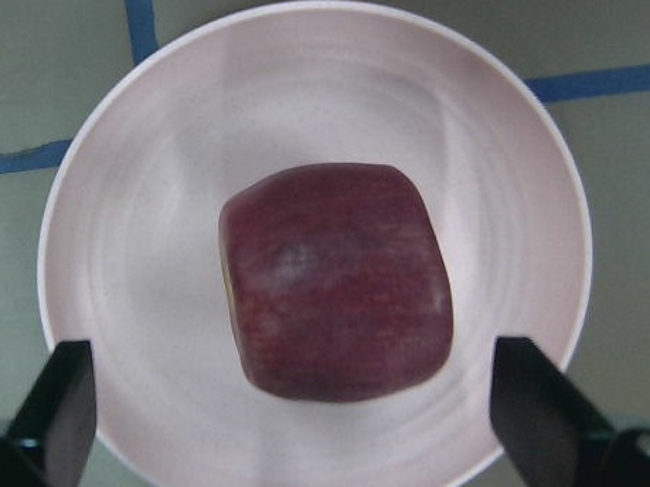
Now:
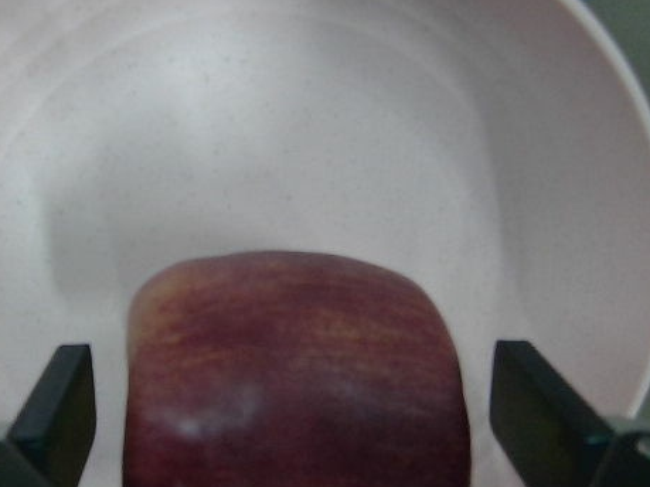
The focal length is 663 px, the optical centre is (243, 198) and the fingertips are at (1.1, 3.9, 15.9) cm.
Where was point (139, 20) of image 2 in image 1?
[266, 77]
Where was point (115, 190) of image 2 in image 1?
[228, 180]
